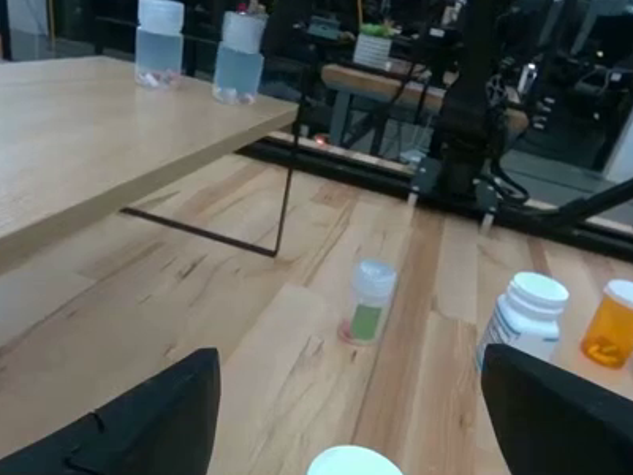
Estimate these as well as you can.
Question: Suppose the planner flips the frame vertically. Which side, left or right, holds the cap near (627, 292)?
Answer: Right

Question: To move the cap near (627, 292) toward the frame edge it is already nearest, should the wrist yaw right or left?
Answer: Left

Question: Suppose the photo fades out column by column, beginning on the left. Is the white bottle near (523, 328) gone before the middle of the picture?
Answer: No

